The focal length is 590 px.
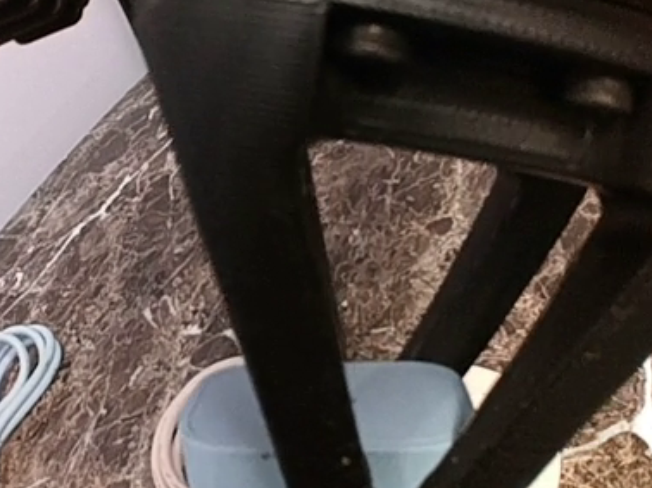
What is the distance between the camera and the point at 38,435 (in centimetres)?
33.9

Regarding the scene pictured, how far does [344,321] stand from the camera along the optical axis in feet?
1.101

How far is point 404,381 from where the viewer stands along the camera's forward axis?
0.083 m

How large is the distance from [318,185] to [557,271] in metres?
0.194

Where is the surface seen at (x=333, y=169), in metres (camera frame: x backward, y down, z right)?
(-0.447, -0.056, 0.006)

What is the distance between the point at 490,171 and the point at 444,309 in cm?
30.7

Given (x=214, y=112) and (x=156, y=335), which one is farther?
(x=156, y=335)

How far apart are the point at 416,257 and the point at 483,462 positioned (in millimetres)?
295

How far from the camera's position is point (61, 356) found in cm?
38.7

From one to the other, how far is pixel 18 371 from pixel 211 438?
0.376m

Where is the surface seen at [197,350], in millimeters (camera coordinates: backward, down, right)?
(-354, 66, -79)

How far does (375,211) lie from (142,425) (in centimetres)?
20.3

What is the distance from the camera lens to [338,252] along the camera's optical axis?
378 millimetres

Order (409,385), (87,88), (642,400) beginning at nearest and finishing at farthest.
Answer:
1. (409,385)
2. (642,400)
3. (87,88)

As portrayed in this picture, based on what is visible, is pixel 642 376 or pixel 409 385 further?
pixel 642 376

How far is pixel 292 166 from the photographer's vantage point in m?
0.047

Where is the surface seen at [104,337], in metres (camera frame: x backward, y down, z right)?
(-0.388, 0.065, -0.154)

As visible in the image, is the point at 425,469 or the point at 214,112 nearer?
the point at 214,112

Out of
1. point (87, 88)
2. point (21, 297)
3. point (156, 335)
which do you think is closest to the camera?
point (156, 335)

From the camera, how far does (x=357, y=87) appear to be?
4.7 centimetres

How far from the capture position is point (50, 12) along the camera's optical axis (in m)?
0.075

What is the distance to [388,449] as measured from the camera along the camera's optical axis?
0.073 m
